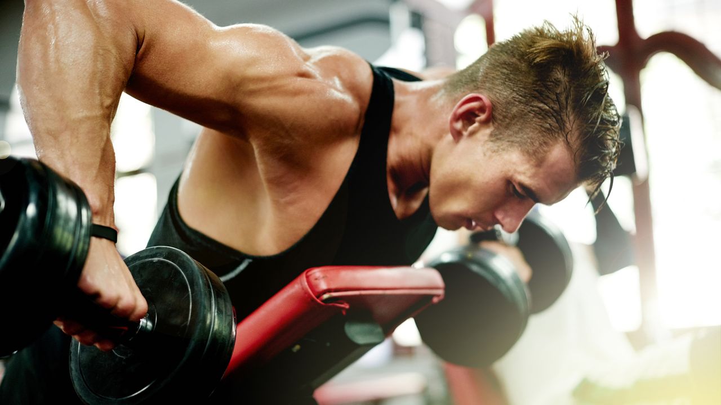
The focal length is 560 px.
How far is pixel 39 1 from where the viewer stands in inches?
29.2

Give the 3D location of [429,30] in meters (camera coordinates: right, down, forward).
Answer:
(0.43, -1.07, 3.47)

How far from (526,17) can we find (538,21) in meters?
2.30

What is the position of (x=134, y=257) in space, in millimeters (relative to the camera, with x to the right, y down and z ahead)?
(-315, 76, 783)

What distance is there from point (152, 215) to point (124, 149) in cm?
85

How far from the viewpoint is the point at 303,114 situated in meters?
0.92

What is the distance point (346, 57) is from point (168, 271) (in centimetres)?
54

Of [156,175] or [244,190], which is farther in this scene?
[156,175]

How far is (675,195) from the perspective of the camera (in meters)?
2.82

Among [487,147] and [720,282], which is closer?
[487,147]

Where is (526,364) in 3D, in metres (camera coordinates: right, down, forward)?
(0.52, 0.51, 1.78)

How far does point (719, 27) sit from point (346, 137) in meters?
2.80

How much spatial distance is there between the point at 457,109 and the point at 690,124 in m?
2.41

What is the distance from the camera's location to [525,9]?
3.33 m

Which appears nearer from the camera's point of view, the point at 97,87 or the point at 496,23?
the point at 97,87

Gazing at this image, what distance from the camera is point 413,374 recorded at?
3.77 meters

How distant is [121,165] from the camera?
5457 mm

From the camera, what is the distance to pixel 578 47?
1.05m

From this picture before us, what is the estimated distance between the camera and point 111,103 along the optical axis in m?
0.75

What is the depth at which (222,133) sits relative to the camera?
1007 mm

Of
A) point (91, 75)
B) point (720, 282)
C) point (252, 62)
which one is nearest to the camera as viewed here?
point (91, 75)

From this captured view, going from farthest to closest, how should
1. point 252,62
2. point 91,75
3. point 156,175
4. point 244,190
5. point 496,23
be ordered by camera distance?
1. point 156,175
2. point 496,23
3. point 244,190
4. point 252,62
5. point 91,75

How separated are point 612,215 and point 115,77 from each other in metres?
1.33
